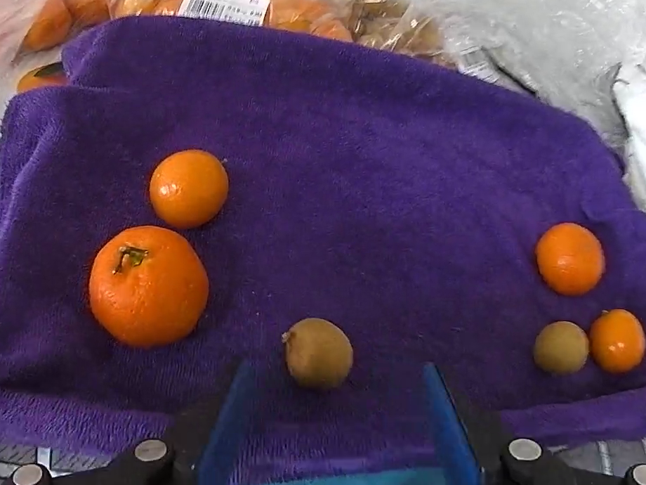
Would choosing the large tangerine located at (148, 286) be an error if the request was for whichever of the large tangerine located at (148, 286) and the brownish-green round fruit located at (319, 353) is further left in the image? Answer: no
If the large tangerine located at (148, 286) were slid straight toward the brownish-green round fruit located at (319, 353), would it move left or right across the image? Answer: right
